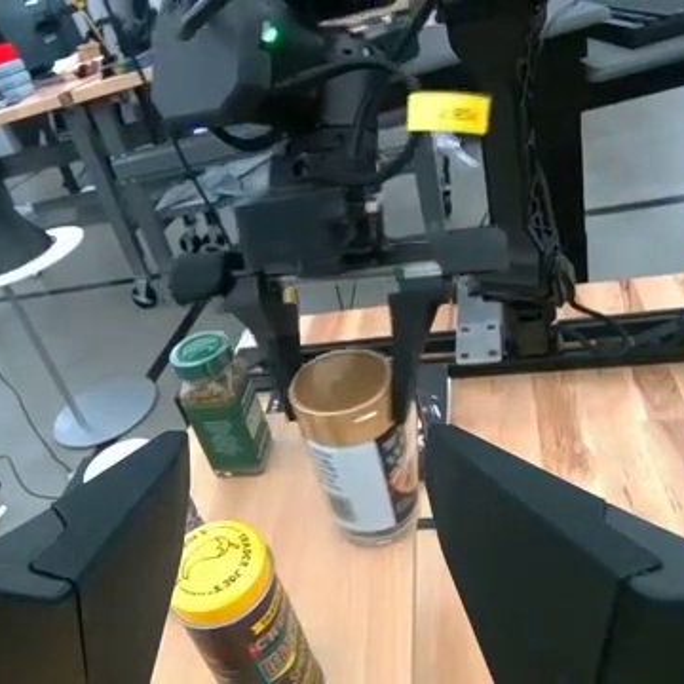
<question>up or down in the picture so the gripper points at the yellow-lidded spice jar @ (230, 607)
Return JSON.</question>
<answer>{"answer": "down"}</answer>
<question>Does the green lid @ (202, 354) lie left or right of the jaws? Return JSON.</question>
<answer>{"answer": "left"}</answer>
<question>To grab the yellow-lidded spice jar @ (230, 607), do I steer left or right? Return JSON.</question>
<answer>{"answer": "left"}</answer>
